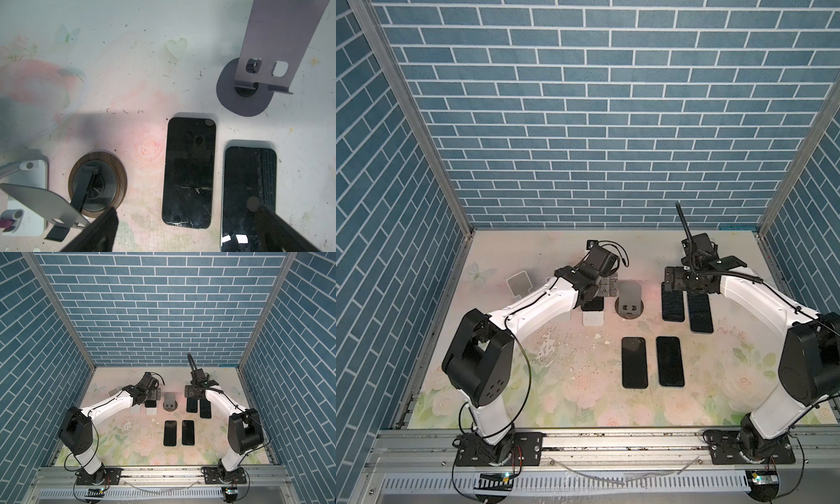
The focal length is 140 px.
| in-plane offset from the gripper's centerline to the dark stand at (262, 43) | Right: 7.8 cm / up: 9.7 cm. |
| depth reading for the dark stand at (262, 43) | 14.0 cm. |
